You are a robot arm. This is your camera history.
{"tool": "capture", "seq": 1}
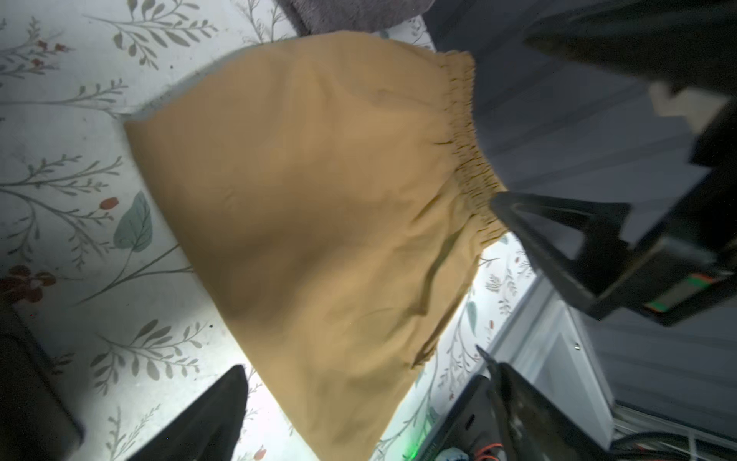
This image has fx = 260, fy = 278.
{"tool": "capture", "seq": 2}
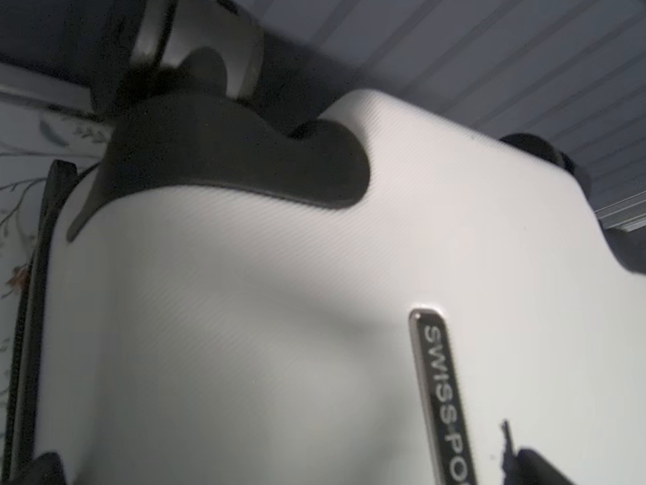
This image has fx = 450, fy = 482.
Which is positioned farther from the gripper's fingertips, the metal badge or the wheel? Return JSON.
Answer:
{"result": "wheel"}
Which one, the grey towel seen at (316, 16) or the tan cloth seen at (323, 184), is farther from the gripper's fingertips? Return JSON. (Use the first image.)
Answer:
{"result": "grey towel"}
